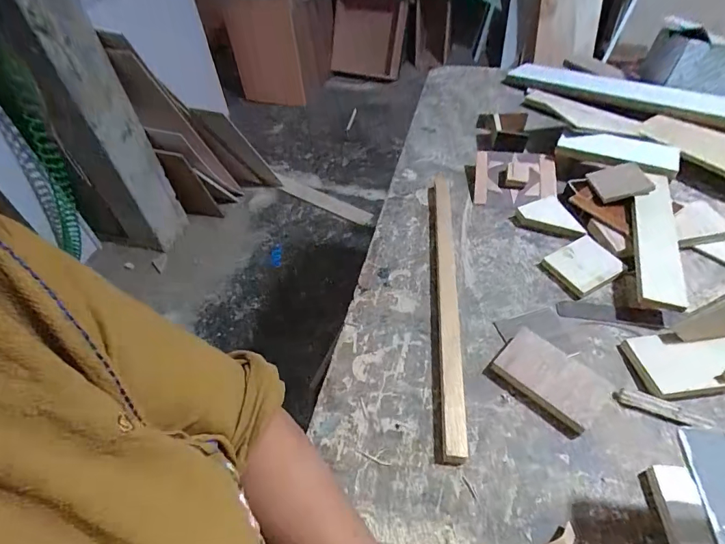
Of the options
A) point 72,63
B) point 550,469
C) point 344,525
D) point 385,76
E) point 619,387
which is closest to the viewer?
point 344,525

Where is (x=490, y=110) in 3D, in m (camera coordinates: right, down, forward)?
(0.243, -0.309, 0.779)

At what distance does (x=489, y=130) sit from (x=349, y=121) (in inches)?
61.62

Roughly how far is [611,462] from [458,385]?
0.154m

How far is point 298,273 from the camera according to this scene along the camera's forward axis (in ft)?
5.379

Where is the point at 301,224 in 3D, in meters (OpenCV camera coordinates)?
(-0.279, -0.219, 1.881)

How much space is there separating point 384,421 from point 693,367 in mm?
330

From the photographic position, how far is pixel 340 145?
2.141m

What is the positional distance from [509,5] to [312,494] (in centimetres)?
247.6

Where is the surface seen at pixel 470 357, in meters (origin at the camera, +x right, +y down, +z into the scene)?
(0.122, 0.097, 0.463)

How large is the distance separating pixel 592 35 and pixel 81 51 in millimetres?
2084

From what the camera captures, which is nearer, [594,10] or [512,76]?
[512,76]

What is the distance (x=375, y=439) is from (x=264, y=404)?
0.141 m

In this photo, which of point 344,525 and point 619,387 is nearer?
point 344,525

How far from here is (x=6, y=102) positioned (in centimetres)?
128.1

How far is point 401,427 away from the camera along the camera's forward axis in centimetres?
41.8

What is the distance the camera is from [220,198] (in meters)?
1.932

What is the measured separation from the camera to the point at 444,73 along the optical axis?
899 millimetres

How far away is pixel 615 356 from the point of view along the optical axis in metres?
0.457

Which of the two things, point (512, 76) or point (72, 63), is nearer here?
point (512, 76)

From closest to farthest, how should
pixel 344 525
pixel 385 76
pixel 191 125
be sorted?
pixel 344 525, pixel 191 125, pixel 385 76

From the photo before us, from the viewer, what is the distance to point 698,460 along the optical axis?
29.4 centimetres

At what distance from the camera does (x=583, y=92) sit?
0.838m
